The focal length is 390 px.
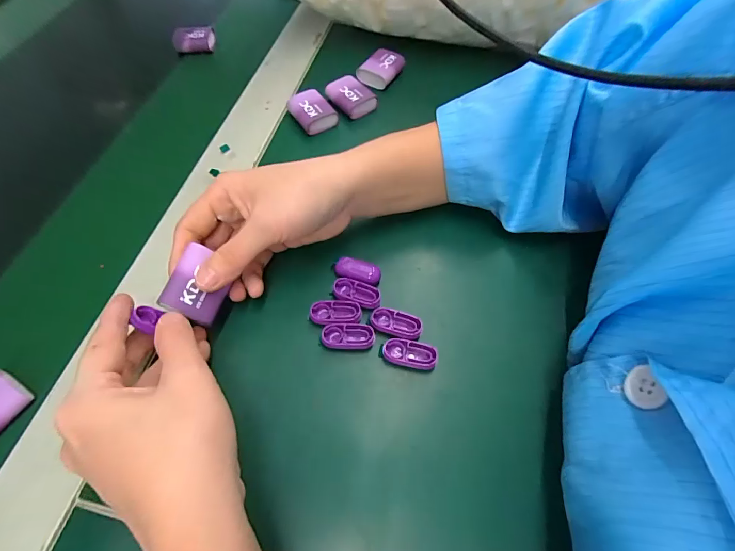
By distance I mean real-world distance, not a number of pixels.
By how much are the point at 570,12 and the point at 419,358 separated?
1.105ft

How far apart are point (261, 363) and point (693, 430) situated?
0.736 ft

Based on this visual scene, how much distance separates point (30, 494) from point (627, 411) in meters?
0.312

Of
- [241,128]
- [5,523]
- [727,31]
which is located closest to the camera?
[727,31]

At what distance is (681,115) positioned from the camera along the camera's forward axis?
19.4 centimetres

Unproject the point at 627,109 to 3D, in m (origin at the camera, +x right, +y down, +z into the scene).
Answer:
(0.143, -0.092, 0.216)

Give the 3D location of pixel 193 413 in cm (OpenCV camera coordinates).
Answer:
(-7.5, 5.9, 16.5)

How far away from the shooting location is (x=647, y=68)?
20.5 centimetres

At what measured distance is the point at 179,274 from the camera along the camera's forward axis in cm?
22.7

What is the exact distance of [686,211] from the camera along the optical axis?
0.640 ft

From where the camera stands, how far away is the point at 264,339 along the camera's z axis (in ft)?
0.879

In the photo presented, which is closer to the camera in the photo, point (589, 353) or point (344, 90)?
point (589, 353)

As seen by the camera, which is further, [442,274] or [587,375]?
[442,274]

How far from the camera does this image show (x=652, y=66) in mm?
203

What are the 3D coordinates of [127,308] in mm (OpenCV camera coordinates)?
(-136, 19, 216)

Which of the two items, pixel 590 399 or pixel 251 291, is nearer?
pixel 590 399

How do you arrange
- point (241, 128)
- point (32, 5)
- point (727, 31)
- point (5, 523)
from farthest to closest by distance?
point (32, 5) > point (241, 128) > point (5, 523) > point (727, 31)

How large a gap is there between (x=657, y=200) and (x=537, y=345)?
0.395 ft

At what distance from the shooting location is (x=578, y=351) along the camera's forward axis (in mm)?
221

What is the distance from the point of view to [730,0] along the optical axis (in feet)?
0.583

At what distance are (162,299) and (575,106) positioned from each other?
10.79 inches

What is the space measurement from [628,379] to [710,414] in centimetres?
4.4

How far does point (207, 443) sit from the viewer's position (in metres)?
0.161
